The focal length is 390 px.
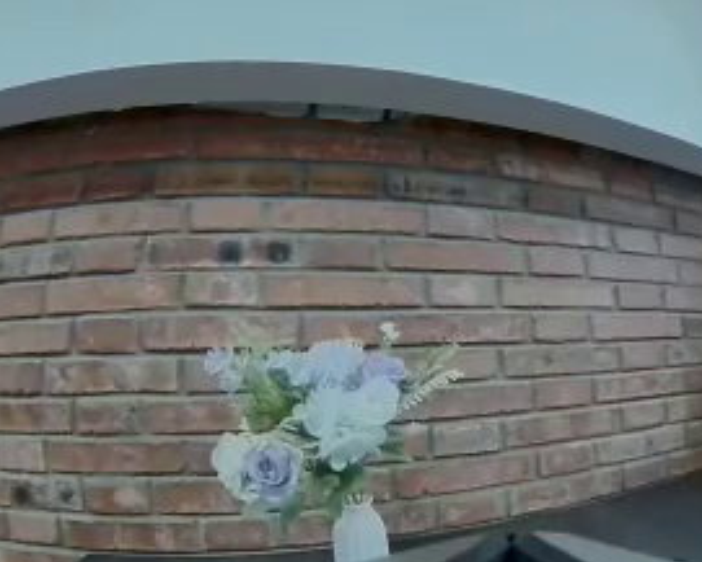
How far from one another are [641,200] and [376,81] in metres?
0.545

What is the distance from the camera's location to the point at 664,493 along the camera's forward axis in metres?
0.462

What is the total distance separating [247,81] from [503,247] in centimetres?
45.4

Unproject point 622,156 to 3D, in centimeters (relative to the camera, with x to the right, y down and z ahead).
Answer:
(51.7, -27.0, 63.9)

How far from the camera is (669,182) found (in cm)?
63.4

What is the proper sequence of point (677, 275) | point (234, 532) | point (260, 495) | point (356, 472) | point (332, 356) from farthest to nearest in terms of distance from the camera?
point (677, 275)
point (234, 532)
point (332, 356)
point (356, 472)
point (260, 495)

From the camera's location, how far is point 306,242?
599mm

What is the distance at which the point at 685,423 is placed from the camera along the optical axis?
0.533m

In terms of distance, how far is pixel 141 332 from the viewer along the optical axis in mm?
574

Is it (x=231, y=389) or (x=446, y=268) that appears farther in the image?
(x=446, y=268)

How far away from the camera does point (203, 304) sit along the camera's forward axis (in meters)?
0.582

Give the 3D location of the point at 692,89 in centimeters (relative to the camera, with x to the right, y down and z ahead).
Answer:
(61.0, -40.4, 52.7)

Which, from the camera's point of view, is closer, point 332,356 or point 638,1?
point 332,356

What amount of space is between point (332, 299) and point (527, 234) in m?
0.333

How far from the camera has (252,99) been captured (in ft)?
1.936

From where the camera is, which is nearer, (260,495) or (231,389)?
(260,495)

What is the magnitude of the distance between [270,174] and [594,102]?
510mm

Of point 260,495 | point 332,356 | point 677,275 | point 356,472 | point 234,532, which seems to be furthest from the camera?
point 677,275

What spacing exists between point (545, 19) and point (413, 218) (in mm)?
400

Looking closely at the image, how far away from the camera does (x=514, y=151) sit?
0.633m

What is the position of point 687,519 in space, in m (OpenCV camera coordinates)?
(0.472, 0.356, 0.363)

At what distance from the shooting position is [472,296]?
0.585 metres

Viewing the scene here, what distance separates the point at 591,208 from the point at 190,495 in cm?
80.8
